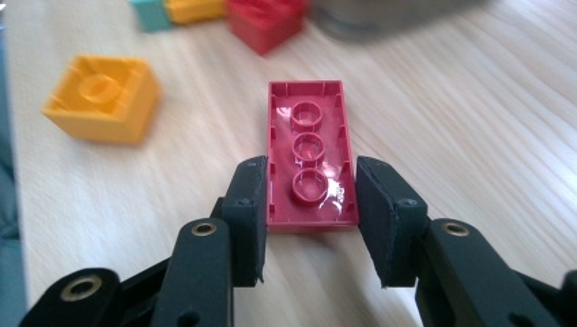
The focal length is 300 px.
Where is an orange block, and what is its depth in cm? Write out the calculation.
Pixel: (101, 105)
Edges: (98, 141), (105, 58)
Apparent size = √((105 − 98)² + (141 − 58)²) = 83 px
Real size ≈ 3.6 cm
Depth = focal length × real size / apparent size = 300 × 3.6 / 83 = 13.0 cm
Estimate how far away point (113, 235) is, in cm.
11.3
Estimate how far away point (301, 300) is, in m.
0.101
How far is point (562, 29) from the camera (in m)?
0.163
